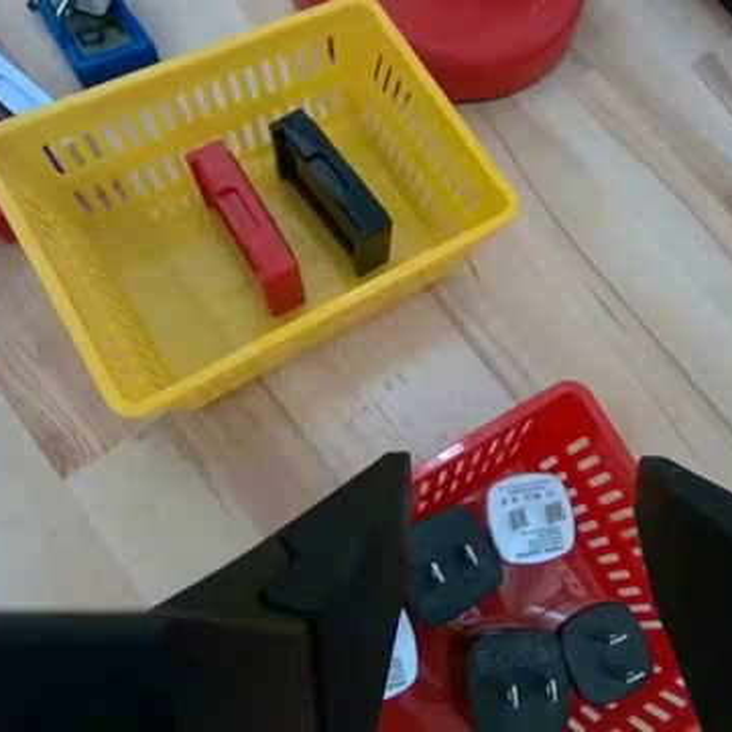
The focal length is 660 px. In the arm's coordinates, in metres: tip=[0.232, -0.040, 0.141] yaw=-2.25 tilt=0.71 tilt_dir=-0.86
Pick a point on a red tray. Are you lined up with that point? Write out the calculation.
Red tray: at (596, 440)
Spot straight below the gripper: (445, 541)
Error right in the picture ≈ 0.050 m
Error up in the picture ≈ 0.034 m
Picture right, in the arm's axes = (cos(yaw), sin(yaw)) = (cos(-2.25), sin(-2.25)) = (-0.628, -0.778)
Picture up, in the arm's axes = (-sin(yaw), cos(yaw)) = (0.778, -0.628)
Move = error right * picture right + error up * picture up = 0.050 * (-0.628, -0.778) + 0.034 * (0.778, -0.628) = (-0.005, -0.060) m
Target = tip + move = (0.232, -0.040) + (-0.005, -0.060) = (0.227, -0.100) m
Distance to move = sqrt((-0.005)^2 + (-0.060)^2) = 0.060 m
Lined up (within 0.02 m)? 0.060 >= 0.02, so no
